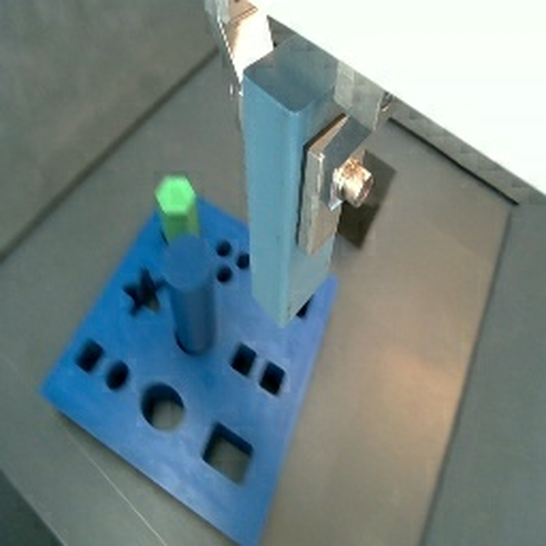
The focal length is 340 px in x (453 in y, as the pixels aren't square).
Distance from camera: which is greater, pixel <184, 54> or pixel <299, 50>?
Pixel <184, 54>.
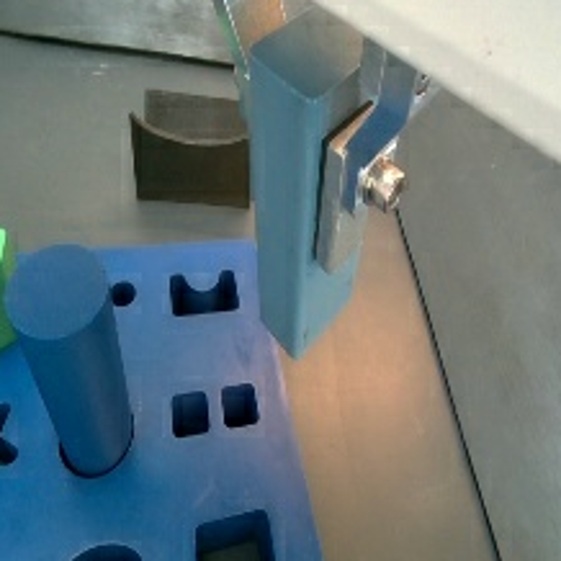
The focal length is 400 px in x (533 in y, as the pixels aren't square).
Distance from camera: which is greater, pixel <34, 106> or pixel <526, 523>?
Pixel <34, 106>.
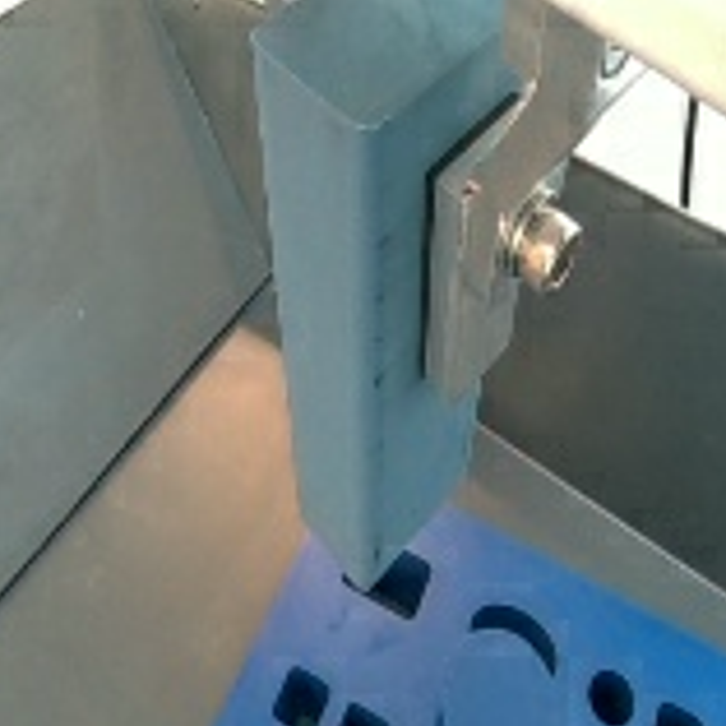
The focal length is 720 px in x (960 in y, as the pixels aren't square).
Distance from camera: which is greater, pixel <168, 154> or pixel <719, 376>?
Pixel <168, 154>.
